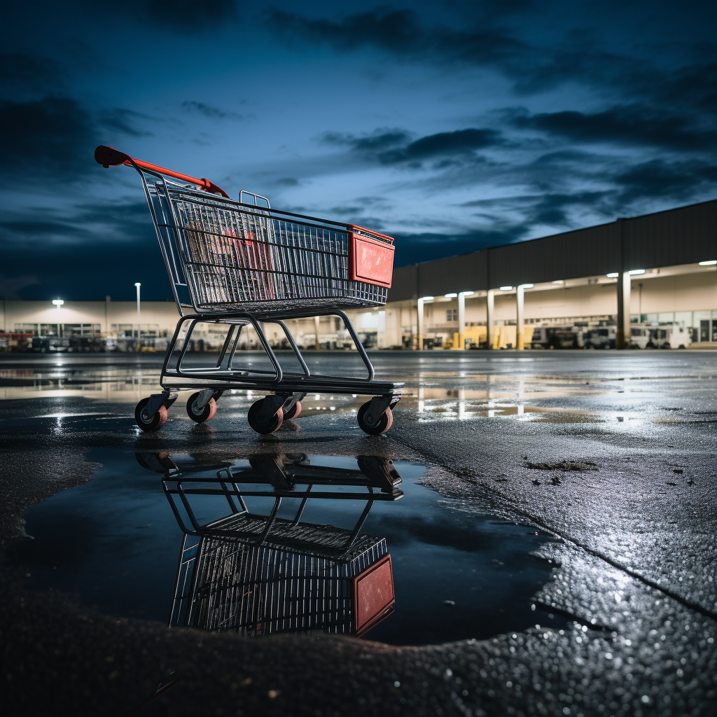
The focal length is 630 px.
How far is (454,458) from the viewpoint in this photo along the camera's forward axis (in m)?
3.51

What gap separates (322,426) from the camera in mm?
4996

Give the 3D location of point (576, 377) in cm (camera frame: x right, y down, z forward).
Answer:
(392, 33, 1131)

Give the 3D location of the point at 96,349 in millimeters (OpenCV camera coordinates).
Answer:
(-22667, -817, 54406)

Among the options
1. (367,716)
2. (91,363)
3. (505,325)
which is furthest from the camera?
(505,325)

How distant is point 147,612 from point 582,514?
5.08 feet

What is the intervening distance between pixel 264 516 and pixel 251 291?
2795 mm

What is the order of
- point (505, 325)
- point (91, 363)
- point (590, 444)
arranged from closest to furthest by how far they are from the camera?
point (590, 444) → point (91, 363) → point (505, 325)

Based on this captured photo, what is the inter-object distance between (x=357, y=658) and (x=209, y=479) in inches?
71.7

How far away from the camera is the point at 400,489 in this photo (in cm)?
276

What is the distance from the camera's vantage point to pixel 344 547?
6.30 feet

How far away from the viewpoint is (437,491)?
106 inches

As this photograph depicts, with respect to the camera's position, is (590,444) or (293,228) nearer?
(590,444)

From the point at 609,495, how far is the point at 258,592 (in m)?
1.62

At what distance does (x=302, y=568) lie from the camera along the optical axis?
1748 millimetres

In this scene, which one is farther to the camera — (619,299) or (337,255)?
(619,299)

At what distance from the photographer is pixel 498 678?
1.14 meters

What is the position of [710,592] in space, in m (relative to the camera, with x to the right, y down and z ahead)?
(0.86, 0.57, 1.54)

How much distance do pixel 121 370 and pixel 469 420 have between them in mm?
11782

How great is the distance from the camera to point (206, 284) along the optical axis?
15.7 feet

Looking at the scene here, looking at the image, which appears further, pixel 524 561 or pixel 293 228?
pixel 293 228

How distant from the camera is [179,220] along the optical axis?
4.62 meters

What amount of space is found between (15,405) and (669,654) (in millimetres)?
6956
